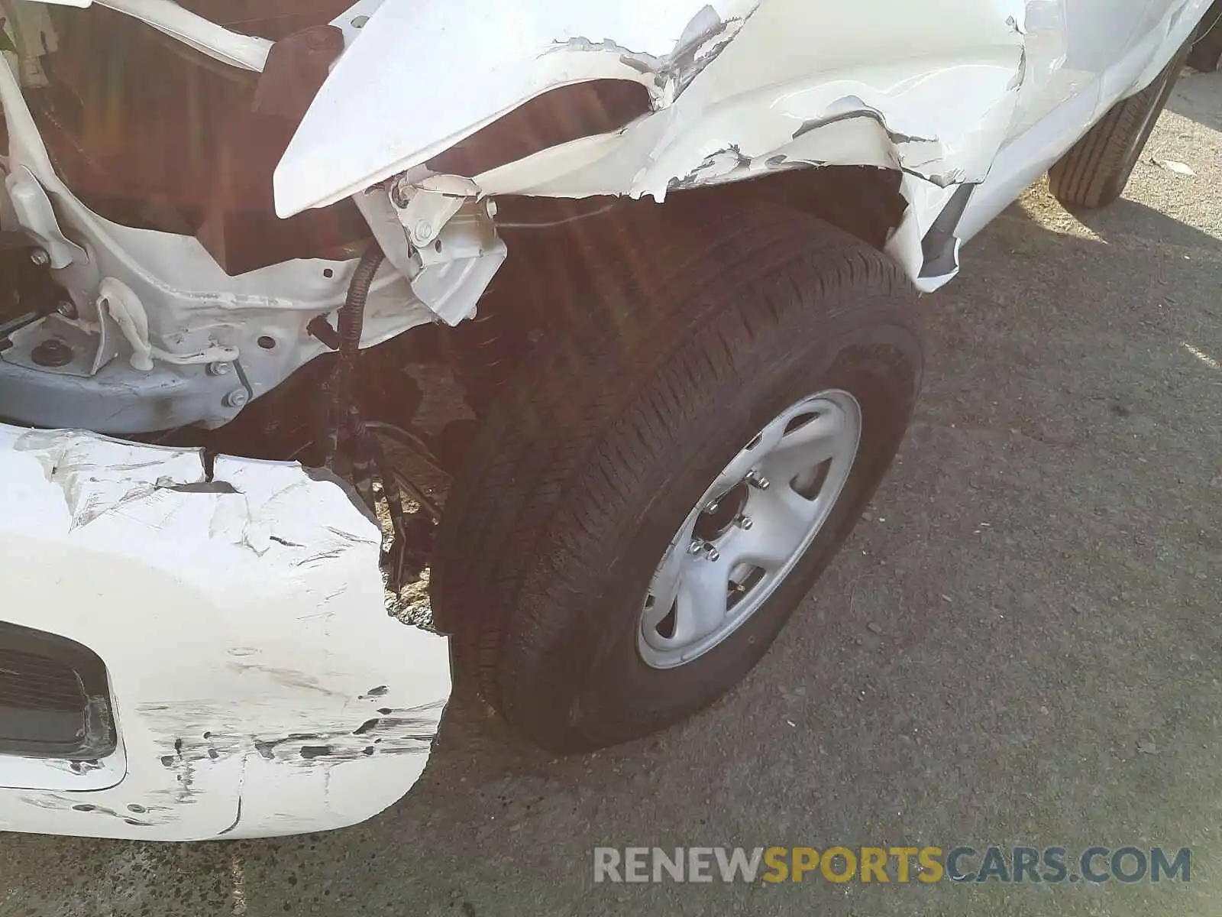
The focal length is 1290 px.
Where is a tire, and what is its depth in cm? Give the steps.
Location: (657, 456)
Endpoints: (490, 701), (818, 221)
Size in the image = sqrt((818 - 490)^2 + (701 - 221)^2) = 581 px
Real size: about 70.0 cm
Depth = focal length * real size / size in the image = 1290 * 70.0 / 581 = 155.4 cm
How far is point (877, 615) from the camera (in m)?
2.135
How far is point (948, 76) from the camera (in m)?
1.490
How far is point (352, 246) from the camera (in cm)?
144.9
